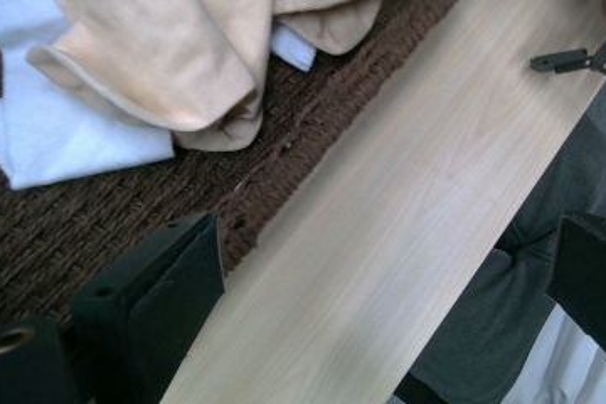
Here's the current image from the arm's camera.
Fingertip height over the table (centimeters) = 15
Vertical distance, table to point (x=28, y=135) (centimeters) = 2
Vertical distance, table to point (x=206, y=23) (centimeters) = 5
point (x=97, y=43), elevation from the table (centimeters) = 3
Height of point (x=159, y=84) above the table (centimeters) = 5
